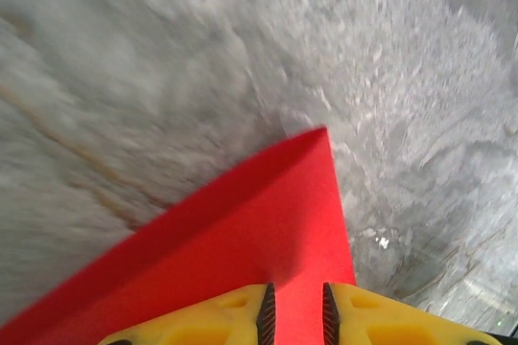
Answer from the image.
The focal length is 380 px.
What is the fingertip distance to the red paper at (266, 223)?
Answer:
The red paper at (266, 223) is 0.8 in away.
